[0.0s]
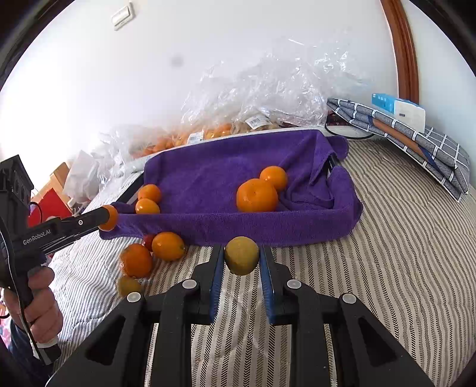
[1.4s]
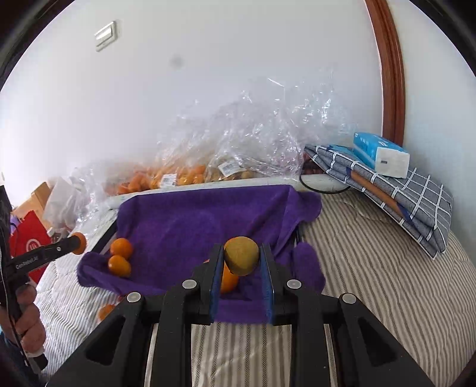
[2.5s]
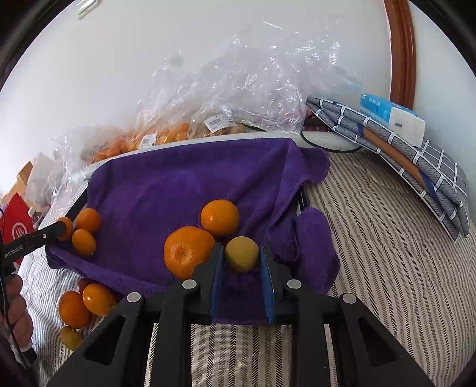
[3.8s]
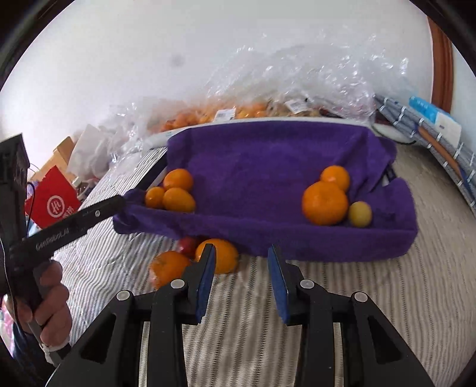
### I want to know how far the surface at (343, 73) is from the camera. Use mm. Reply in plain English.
Its depth is about 243 mm.

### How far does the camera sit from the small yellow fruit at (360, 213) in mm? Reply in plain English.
It's 138 mm away.

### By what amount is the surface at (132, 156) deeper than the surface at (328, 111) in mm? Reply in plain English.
My estimate is 71 mm.

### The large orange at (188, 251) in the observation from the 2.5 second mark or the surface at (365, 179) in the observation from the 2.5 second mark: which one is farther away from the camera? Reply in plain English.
The surface at (365, 179) in the observation from the 2.5 second mark is the farther one.

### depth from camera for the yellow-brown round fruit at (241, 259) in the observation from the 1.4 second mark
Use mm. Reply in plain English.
About 113 mm.

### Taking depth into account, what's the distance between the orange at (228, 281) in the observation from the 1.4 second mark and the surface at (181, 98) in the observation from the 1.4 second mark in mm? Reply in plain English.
Around 435 mm.

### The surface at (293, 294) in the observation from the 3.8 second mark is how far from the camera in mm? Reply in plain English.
73 mm or so.

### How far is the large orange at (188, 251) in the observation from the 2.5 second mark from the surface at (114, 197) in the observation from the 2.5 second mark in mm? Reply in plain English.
~209 mm

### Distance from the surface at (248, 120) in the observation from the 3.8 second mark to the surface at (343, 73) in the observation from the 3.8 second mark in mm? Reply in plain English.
Approximately 214 mm.

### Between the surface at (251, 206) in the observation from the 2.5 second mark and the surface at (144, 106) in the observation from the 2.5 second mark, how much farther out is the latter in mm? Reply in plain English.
by 172 mm

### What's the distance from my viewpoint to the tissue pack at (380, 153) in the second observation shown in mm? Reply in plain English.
It's 260 mm away.

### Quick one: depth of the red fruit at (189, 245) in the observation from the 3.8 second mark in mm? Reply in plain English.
162 mm.

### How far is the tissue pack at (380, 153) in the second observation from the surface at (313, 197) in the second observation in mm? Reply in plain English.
~167 mm

